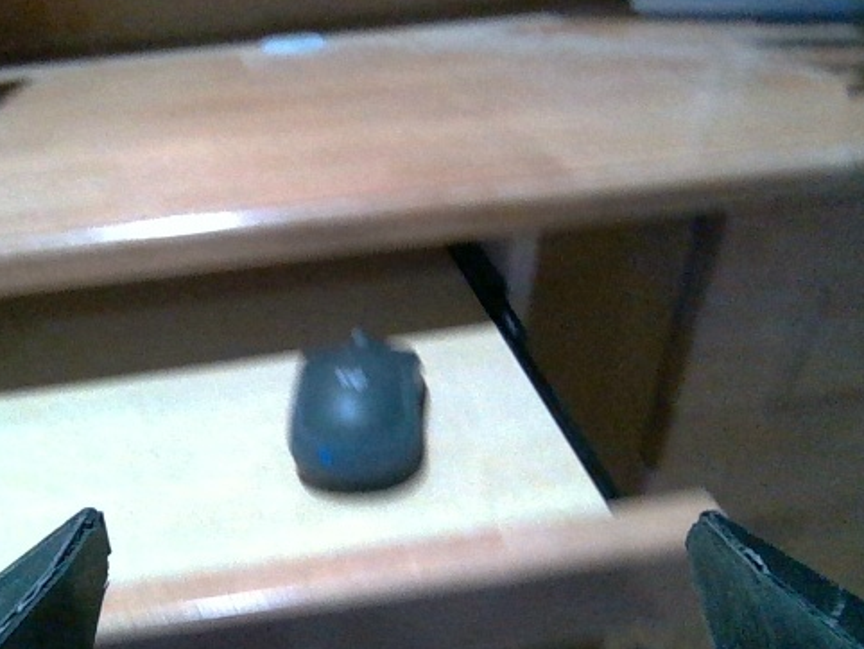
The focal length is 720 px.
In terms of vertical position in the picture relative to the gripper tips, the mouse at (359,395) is further up.
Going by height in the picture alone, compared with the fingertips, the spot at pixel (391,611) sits lower.
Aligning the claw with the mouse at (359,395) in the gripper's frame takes 2 mm to the right and 81 mm down.
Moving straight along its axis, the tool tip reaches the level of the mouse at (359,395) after 171 mm.
